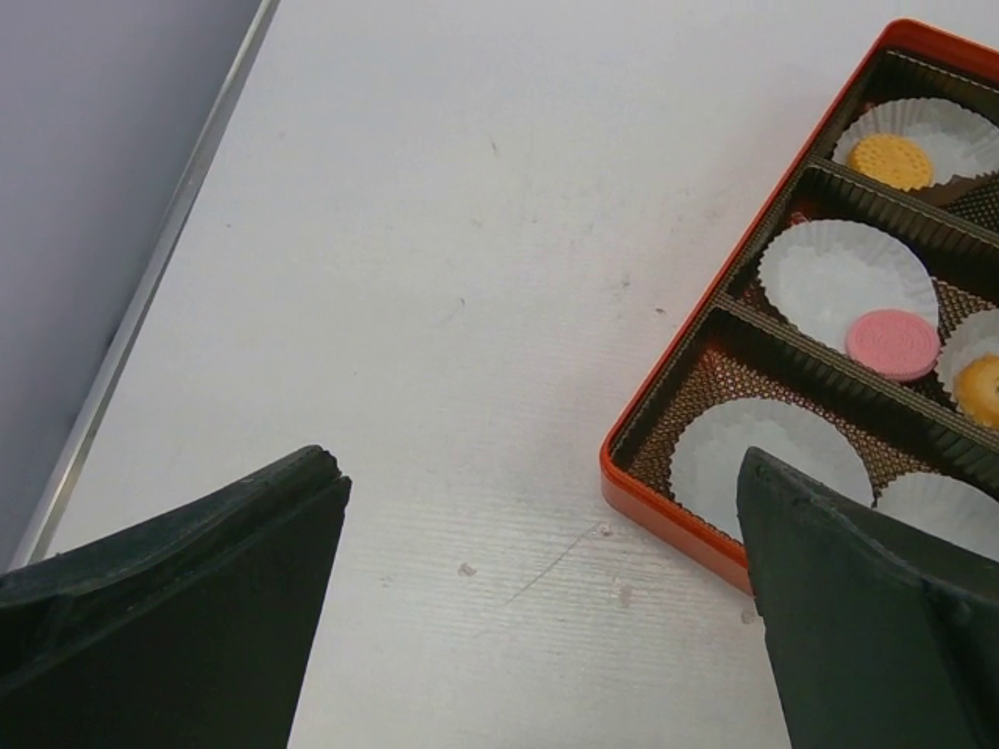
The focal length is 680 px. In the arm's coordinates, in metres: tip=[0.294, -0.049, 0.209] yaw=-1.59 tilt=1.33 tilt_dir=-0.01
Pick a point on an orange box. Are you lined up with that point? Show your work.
Orange box: pixel (664, 520)
Spot straight below the gripper: (569, 593)
Offset right in the image ≈ 0.045 m
Offset up in the image ≈ 0.026 m
Image right, in the arm's axes = (cos(yaw), sin(yaw)) = (cos(-1.59), sin(-1.59)) = (-0.019, -1.000)
Image up, in the arm's axes = (-sin(yaw), cos(yaw)) = (1.000, -0.019)
Move = offset right · image right + offset up · image up = 0.045 · (-0.019, -1.000) + 0.026 · (1.000, -0.019) = (0.025, -0.045) m
Target = tip + move = (0.294, -0.049) + (0.025, -0.045) = (0.319, -0.094) m
Distance to move = √(0.025² + (-0.045)²) = 0.051 m
Lined up (within 0.02 m)? 0.051 ≥ 0.02, so no
